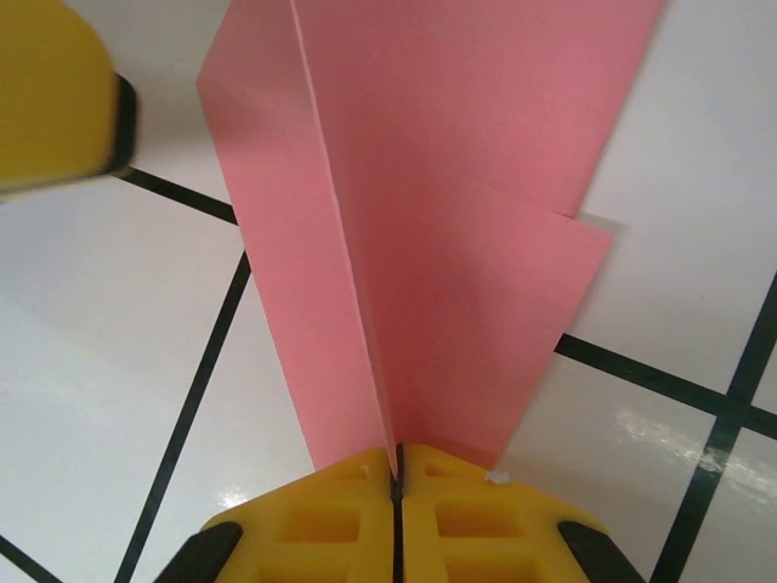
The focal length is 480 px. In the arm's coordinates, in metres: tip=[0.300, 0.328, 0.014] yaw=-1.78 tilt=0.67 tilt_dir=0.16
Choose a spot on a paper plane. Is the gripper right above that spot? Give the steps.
Paper plane: at (413, 243)
Spot straight below the gripper: (403, 470)
Offset right in the image ≈ 0.004 m
Offset up in the image ≈ 0.046 m
Image right, in the arm's axes = (cos(yaw), sin(yaw)) = (cos(-1.78), sin(-1.78)) = (-0.208, -0.978)
Image up, in the arm's axes = (-sin(yaw), cos(yaw)) = (0.978, -0.208)
Move = offset right * image right + offset up * image up = 0.004 * (-0.208, -0.978) + 0.046 * (0.978, -0.208) = (0.044, -0.013) m
New position = tip + move = (0.300, 0.328) + (0.044, -0.013) = (0.344, 0.315) m
Distance to move = sqrt(0.044^2 + (-0.013)^2) = 0.046 m
Lined up (within 0.02 m)? 0.046 >= 0.02, so no
